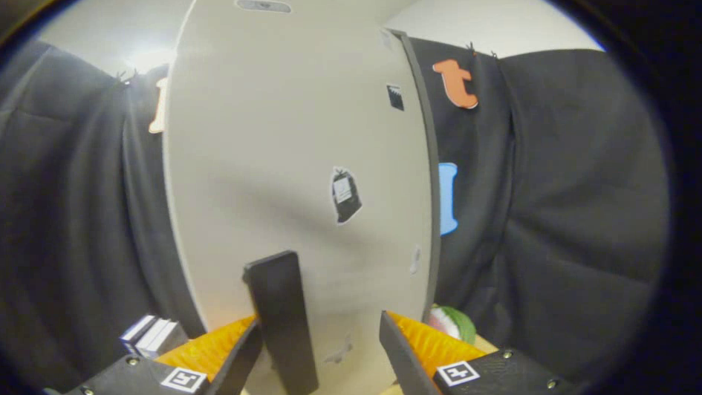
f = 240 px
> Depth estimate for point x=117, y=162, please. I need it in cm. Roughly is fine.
I'd say 60 cm.
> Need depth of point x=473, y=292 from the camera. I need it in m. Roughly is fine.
Point x=473, y=292 sits about 1.02 m away.
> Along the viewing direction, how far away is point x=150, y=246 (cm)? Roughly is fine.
It's about 68 cm away.
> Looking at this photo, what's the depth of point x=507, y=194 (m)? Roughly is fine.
I'd estimate 0.93 m.
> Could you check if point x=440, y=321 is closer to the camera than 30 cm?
no
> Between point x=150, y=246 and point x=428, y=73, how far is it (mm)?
Around 1355 mm.
